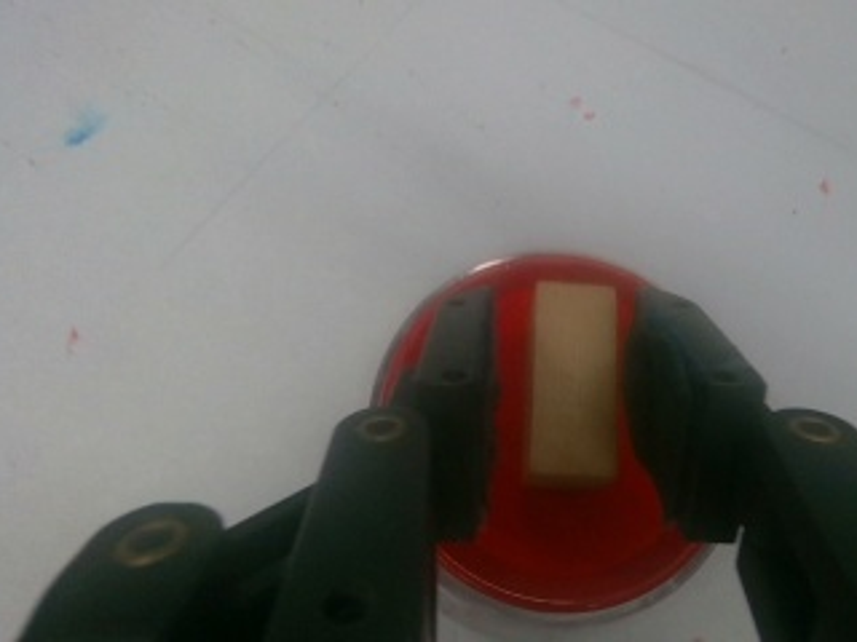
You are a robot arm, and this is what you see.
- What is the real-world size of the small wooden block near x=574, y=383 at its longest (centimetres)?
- 3.2 cm
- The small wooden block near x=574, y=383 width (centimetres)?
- 1.4 cm
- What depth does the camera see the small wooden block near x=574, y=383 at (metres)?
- 0.093 m
